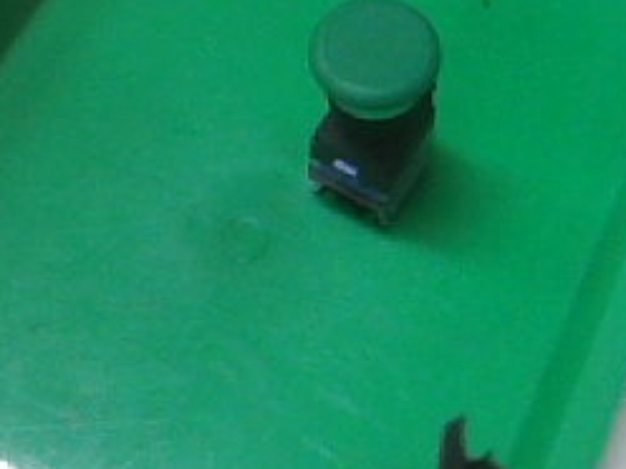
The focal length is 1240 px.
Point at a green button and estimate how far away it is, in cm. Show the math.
Pixel: (377, 51)
Opposite edges: (311, 59), (437, 59)
Size in the image = 437 - 311 = 126 px
Physical size: about 3.5 cm
Distance from the camera = focal length * physical size / size in the image = 1240 * 3.5 / 126 = 34.4 cm
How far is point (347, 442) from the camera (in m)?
0.37
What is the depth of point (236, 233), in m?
0.40
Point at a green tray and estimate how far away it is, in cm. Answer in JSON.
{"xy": [41, 336], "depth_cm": 38.1}
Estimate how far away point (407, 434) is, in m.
0.38
